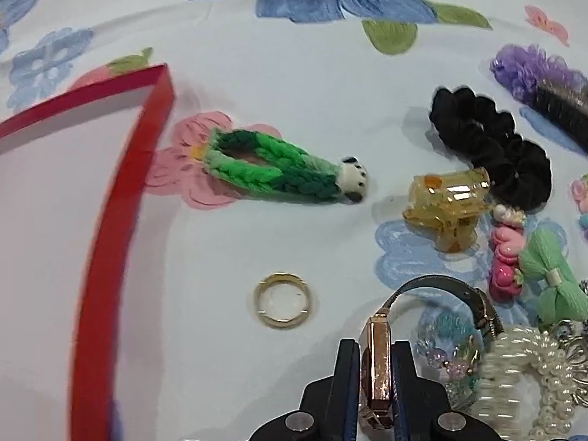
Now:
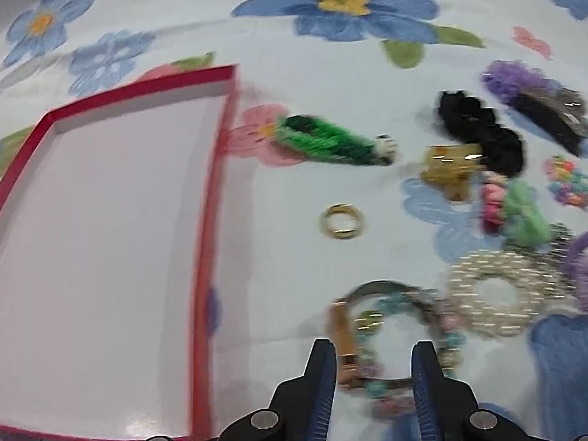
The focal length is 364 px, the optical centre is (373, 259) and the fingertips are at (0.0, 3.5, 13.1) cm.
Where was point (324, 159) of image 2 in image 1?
[267, 196]
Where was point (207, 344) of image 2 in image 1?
out of view
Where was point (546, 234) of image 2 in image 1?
[580, 307]
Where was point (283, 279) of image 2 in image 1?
[199, 394]
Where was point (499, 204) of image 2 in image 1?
[514, 262]
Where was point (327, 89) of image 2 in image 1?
[288, 88]
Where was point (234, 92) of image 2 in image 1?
[165, 100]
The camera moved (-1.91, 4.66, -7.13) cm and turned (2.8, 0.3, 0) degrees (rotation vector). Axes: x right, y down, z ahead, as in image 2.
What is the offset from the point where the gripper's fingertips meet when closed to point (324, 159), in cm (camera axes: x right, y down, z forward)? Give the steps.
Match in image 1: (267, 196)
Lens distortion: small
Corrected for the turn = (267, 196) rotated by (-2.8, -0.3, 0) degrees = (266, 214)
Parallax in x = 266 - 324 = -58 px
Pixels from centre = 266 - 373 = -107 px
Depth = (focal length × move right - pixels from centre × move ahead) / parallax = (364 × (-1.91) - (-107) × (-7.13)) / (-58) = (-695.24 - 762.91) / (-58) = -1458.15 / (-58) = 25.1 cm
Right of the camera ≈ -3.5 cm
Down from the camera ≈ -7.2 cm
From the fingertips = (right, down, depth) - fingertips = (-3.5, -7.2, 25.1) - (0.0, 3.5, 13.1) = (-3.5, -10.7, 12.0) cm
Between the fingers? no
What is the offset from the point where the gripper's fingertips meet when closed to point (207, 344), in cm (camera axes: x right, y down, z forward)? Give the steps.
Match in image 1: out of view, so can't triangulate
Depth ≈ 15.5 cm
Right of the camera ≈ -7.8 cm
Down from the camera ≈ 4.0 cm
From the fingertips = (right, down, depth) - fingertips = (-7.8, 4.0, 15.5) - (0.0, 3.5, 13.1) = (-7.8, 0.5, 2.4) cm
Between the fingers? no
